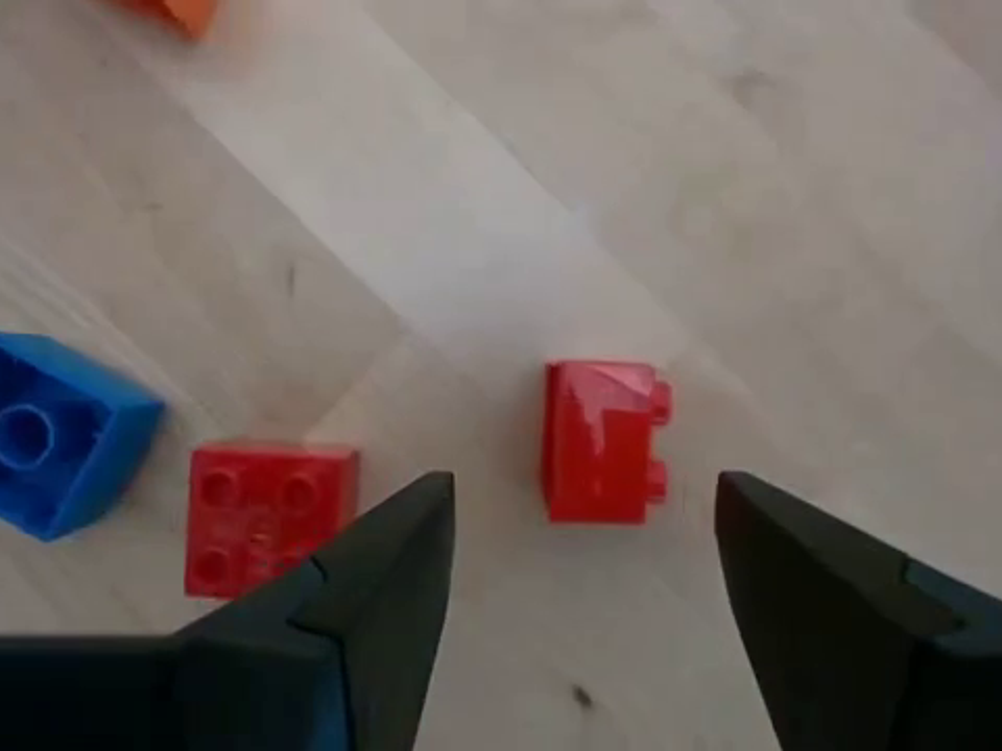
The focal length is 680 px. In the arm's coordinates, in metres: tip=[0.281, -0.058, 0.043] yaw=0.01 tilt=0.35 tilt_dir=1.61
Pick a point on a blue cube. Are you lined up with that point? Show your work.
Blue cube: pixel (34, 430)
Where the gripper would land: (578, 474)
Gap right in the image ≈ -0.111 m
Gap up in the image ≈ 0.007 m
Image right, in the arm's axes = (cos(yaw), sin(yaw)) = (cos(0.01), sin(0.01)) = (1.000, 0.010)
Image up, in the arm's axes = (-sin(yaw), cos(yaw)) = (-0.010, 1.000)
Move = gap right * image right + gap up * image up = -0.111 * (1.000, 0.010) + 0.007 * (-0.010, 1.000) = (-0.111, 0.006) m
Goal = tip + move = (0.281, -0.058) + (-0.111, 0.006) = (0.170, -0.052) m
Distance to move = sqrt((-0.111)^2 + 0.006^2) = 0.111 m
Lined up (within 0.02 m)? 0.111 >= 0.02, so no
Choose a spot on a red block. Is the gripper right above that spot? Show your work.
Red block: pixel (602, 441)
Where the gripper would land: (578, 474)
Gap right in the image ≈ 0.005 m
Gap up in the image ≈ 0.006 m
Image right, in the arm's axes = (cos(yaw), sin(yaw)) = (cos(0.01), sin(0.01)) = (1.000, 0.010)
Image up, in the arm's axes = (-sin(yaw), cos(yaw)) = (-0.010, 1.000)
Move = gap right * image right + gap up * image up = 0.005 * (1.000, 0.010) + 0.006 * (-0.010, 1.000) = (0.005, 0.006) m
Goal = tip + move = (0.281, -0.058) + (0.005, 0.006) = (0.286, -0.052) m
Distance to move = sqrt(0.005^2 + 0.006^2) = 0.008 m
Lined up (within 0.02 m)? 0.008 < 0.02, so yes
